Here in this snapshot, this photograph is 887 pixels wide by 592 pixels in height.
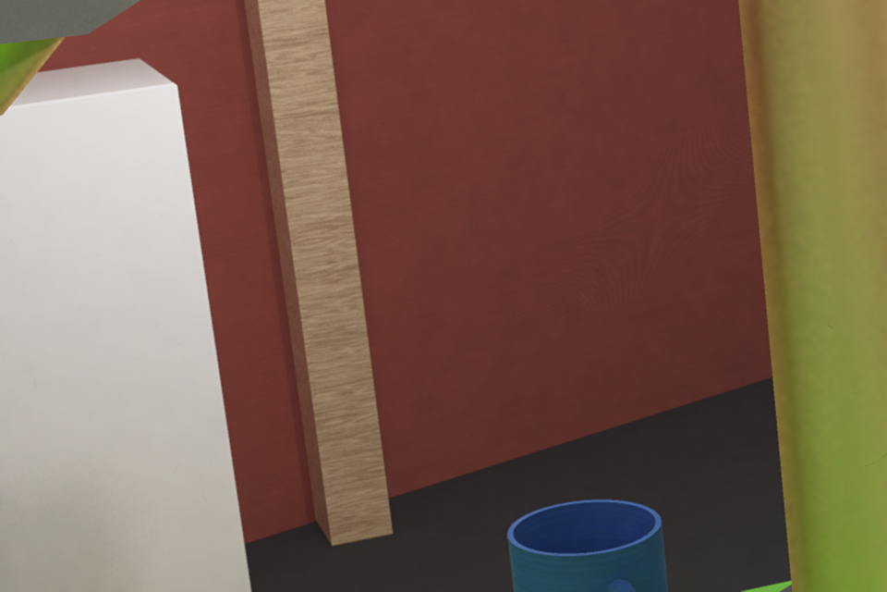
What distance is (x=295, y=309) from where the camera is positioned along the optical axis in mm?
4044

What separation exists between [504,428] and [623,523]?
3.459 meters

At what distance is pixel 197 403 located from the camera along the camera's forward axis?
3046 millimetres

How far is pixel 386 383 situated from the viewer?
4.328m

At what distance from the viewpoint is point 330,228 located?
12.999 feet

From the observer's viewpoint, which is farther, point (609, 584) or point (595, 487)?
point (595, 487)

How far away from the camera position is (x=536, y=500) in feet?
13.905

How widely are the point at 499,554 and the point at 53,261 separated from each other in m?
1.370

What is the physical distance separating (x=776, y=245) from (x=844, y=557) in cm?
10.3

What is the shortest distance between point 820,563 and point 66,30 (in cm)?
30.2

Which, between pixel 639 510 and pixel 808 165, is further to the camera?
pixel 639 510

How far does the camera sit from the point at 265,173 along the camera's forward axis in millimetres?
4091

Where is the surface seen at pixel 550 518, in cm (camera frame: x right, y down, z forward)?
(6.1, 12.6, 107.3)

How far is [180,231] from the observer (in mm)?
2985

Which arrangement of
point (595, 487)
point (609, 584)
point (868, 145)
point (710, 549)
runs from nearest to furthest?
point (868, 145)
point (609, 584)
point (710, 549)
point (595, 487)

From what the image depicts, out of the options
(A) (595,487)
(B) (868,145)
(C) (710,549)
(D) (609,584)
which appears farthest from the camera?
(A) (595,487)

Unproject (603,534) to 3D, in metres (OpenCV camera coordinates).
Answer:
(0.092, 0.136, 1.077)

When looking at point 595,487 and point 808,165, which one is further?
point 595,487

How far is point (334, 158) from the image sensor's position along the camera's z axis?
393.5 centimetres

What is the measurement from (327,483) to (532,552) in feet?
10.124

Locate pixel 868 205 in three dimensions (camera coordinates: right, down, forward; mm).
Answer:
(130, -27, 575)

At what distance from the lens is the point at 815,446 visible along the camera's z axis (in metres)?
0.607

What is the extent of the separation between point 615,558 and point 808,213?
0.445 m
